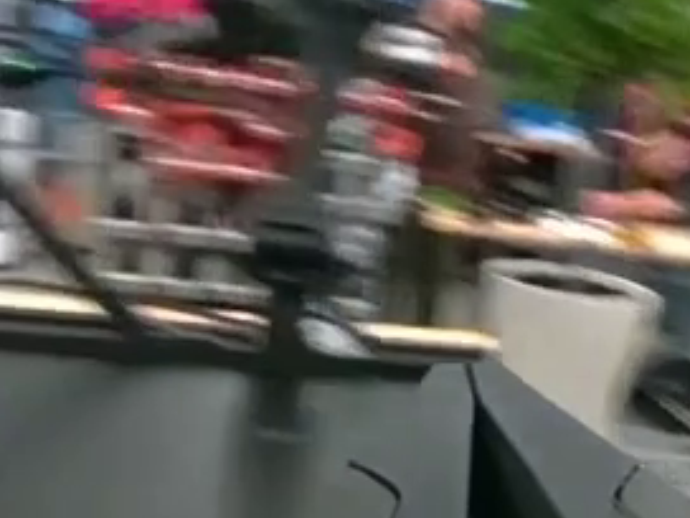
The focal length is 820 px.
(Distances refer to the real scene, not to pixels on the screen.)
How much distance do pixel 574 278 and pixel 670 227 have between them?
2.27 m

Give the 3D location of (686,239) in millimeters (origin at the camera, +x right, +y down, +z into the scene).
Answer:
(1113, -62, 2613)

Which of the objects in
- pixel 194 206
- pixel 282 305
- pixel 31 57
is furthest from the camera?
pixel 31 57

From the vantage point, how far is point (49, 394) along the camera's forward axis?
66.3 cm

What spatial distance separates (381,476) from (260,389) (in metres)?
0.67

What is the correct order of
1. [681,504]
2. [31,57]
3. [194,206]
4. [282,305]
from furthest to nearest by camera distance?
[31,57] > [194,206] > [282,305] > [681,504]

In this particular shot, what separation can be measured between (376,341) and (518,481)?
0.76m

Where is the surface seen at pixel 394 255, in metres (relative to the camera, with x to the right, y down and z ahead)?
(0.150, -0.011, 2.422)

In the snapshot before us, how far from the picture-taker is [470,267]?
262.9 cm

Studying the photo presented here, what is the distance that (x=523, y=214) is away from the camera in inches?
104.26

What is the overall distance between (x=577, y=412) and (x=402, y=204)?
1.72 m

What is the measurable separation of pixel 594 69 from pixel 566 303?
186 millimetres

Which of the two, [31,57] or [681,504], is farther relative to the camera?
[31,57]

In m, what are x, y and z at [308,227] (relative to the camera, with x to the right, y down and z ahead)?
(-0.033, -0.030, 0.775)

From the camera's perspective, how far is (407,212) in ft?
7.82

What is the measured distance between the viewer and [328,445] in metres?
0.64

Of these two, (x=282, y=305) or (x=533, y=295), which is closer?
(x=533, y=295)

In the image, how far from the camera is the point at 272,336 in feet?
2.58

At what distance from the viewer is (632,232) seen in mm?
2587

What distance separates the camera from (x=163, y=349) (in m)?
0.77

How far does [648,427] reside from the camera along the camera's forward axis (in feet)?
2.45

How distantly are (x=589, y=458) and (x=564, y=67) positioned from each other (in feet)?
2.01
